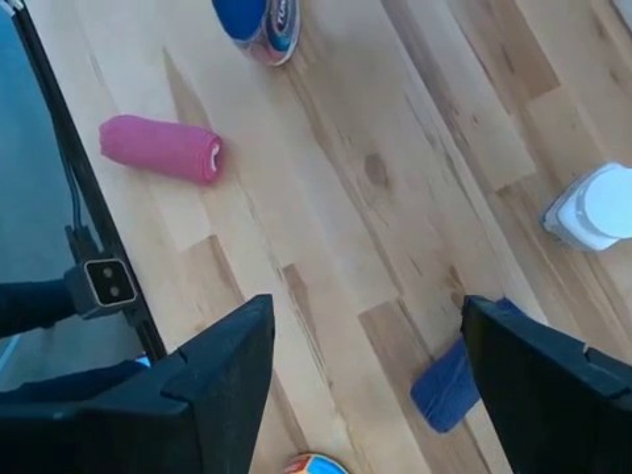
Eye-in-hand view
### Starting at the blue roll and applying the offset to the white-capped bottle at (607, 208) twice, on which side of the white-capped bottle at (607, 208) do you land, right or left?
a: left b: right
b

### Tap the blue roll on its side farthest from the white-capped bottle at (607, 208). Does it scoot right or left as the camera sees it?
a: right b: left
a

